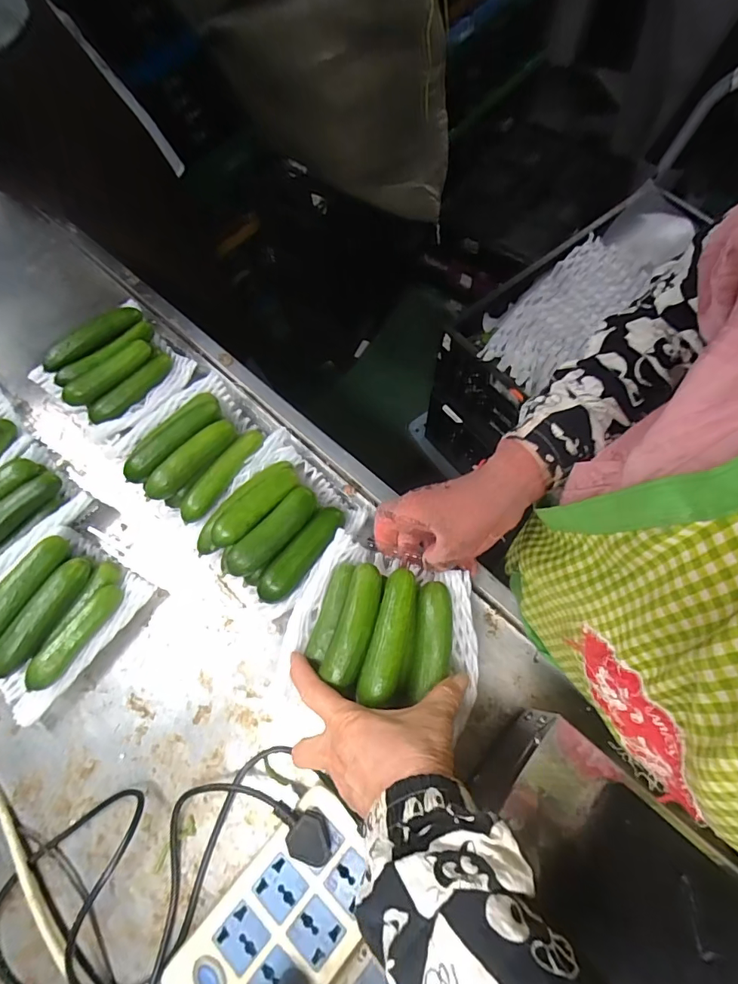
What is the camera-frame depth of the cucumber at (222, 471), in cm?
48.1
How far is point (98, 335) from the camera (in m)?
0.526
